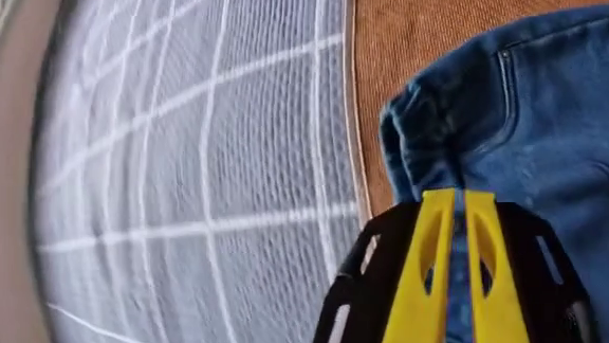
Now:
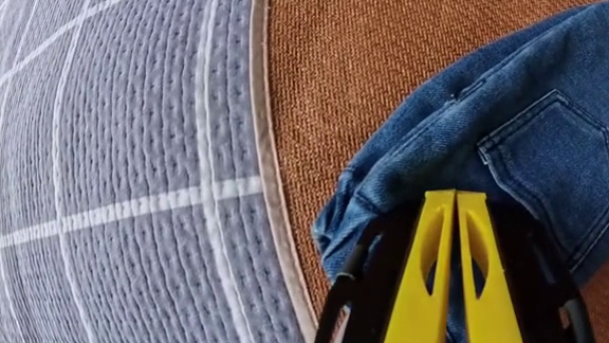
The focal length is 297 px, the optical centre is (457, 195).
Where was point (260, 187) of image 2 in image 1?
[356, 210]
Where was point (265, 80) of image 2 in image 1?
[358, 138]
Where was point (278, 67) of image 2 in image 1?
[367, 127]
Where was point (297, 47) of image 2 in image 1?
[379, 111]
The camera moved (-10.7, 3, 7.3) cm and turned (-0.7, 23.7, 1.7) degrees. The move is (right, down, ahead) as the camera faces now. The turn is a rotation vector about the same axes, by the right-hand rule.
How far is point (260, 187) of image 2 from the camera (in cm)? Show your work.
In image 1: (356, 210)
Lens distortion: too large to triangulate
Depth ≈ 23.1 cm
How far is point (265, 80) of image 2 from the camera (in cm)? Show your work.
In image 1: (358, 138)
Lens distortion: too large to triangulate
Depth ≈ 23.0 cm
